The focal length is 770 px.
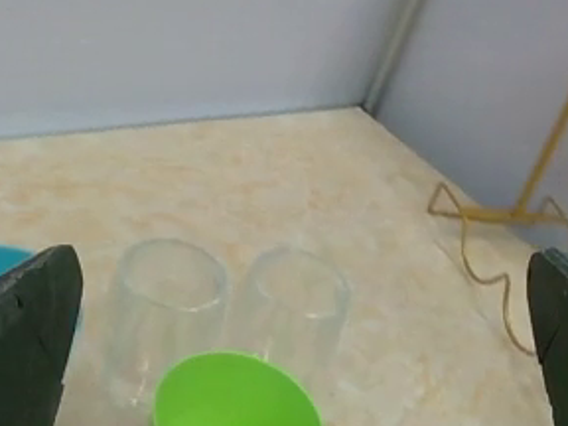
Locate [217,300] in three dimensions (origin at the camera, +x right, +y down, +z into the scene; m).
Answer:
(-0.034, 0.045, 0.404)

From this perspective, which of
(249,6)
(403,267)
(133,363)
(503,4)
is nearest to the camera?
(133,363)

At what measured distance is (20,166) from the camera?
74.9 centimetres

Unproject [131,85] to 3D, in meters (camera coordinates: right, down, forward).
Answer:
(-0.175, -0.146, 0.880)

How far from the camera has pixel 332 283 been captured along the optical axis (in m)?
0.456

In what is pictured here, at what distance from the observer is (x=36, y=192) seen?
72.5 centimetres

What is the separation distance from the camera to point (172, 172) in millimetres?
820

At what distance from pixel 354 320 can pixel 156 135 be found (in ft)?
1.051

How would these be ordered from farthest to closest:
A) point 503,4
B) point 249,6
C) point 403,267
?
point 503,4 → point 249,6 → point 403,267

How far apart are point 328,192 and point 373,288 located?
0.164 metres

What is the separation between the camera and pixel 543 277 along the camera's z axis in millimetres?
139

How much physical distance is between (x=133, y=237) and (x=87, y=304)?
0.101 m

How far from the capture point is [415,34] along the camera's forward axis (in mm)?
1090

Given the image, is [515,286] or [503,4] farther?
[503,4]

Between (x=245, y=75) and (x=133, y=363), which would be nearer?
(x=133, y=363)

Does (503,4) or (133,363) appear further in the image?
(503,4)

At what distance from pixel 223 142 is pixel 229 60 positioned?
11.4cm

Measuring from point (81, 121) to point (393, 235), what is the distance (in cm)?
36.8

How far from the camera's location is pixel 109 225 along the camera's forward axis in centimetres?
71.6

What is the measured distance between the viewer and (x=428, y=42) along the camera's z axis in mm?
1076

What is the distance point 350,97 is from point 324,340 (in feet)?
2.449

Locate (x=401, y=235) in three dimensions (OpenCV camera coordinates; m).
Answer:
(0.131, 0.024, 0.859)

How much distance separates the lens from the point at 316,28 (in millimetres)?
1007
